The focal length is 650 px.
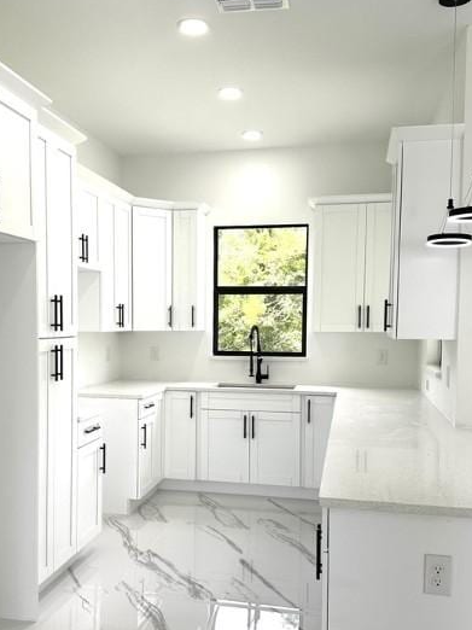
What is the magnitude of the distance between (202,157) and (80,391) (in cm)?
238

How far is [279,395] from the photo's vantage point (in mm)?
5077

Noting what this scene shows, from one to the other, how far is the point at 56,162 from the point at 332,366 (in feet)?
10.3

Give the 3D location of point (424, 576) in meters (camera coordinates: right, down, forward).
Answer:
(0.56, 0.78, 1.92)

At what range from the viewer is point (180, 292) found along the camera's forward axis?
219 inches

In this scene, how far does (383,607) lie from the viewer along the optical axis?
1.94m

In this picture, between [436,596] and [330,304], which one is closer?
[436,596]

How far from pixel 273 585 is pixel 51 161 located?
97.3 inches

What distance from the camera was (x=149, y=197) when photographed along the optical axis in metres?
5.96

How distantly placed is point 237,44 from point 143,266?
2.15m

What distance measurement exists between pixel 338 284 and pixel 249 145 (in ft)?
4.67

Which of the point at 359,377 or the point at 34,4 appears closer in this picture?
the point at 34,4

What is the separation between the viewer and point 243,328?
19.1 ft

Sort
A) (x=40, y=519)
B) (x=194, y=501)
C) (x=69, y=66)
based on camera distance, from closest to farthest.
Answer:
(x=40, y=519) → (x=69, y=66) → (x=194, y=501)

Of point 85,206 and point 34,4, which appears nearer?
point 34,4

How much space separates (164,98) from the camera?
4481 millimetres

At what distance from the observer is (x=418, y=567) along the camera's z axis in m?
1.93

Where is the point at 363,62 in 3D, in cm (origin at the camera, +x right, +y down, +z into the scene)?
(74, -147, 393)

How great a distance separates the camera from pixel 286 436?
5054mm

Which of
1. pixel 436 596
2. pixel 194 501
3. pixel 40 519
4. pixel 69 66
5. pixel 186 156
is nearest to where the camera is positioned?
pixel 436 596

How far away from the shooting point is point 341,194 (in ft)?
18.3

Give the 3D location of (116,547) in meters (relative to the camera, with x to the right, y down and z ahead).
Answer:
(-0.74, 1.44, 3.94)

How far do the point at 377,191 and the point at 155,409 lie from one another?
2564 millimetres
